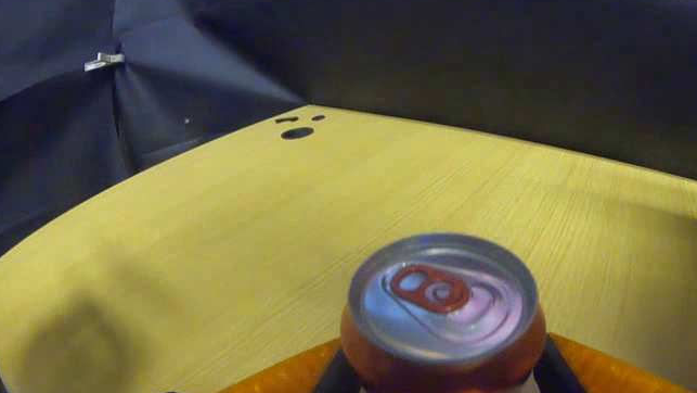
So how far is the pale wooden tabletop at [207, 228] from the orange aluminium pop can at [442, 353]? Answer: 33.0 centimetres
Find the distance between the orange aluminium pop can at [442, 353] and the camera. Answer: 7.5 centimetres
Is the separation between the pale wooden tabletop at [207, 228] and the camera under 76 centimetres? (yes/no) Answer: Yes
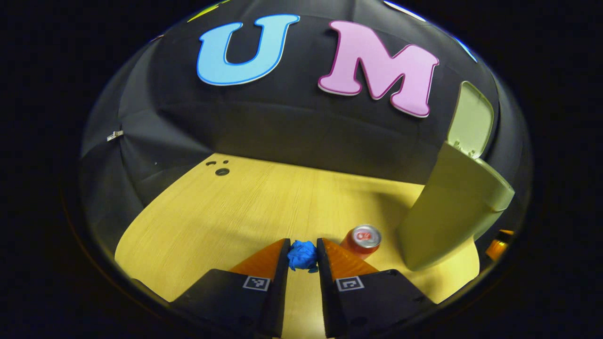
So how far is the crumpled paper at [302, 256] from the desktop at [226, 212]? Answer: 29.1 centimetres
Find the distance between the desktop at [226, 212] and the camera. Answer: 33.4 centimetres
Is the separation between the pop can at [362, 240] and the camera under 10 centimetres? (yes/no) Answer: No
